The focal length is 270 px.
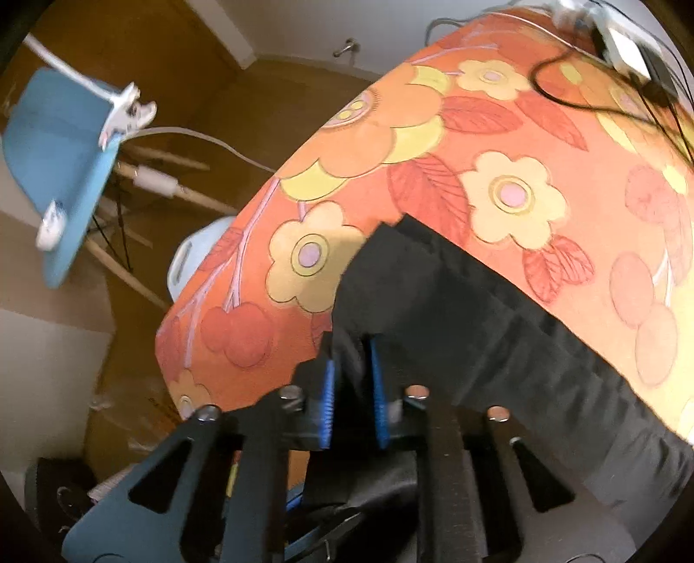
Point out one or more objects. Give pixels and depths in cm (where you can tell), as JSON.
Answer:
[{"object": "orange flowered table cover", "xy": [433, 143], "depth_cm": 15.2}, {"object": "blue chair", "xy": [57, 165]}, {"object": "white power adapter", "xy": [624, 48]}, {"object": "black pants", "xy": [498, 329], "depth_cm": 10.8}]

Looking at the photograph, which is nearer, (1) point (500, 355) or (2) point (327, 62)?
(1) point (500, 355)

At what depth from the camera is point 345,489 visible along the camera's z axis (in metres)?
0.094

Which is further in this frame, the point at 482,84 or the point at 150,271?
the point at 150,271

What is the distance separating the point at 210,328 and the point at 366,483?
14.6 centimetres

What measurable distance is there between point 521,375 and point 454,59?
0.251 m

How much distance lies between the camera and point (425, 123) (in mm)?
158

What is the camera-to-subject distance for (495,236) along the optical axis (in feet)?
0.406

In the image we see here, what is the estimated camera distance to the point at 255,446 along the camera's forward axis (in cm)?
5.4

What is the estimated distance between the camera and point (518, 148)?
0.130m

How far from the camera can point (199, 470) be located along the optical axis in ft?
0.144

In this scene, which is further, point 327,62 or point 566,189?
point 327,62

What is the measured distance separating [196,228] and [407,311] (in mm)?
825

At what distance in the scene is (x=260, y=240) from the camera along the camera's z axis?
179 millimetres

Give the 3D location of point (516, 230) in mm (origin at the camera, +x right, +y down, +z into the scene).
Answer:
(89, -23, 120)

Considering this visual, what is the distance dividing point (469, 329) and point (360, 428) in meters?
0.066

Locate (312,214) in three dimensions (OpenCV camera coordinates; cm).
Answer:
(-2.3, -3.8, 16.8)

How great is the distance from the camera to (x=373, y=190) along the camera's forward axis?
157mm
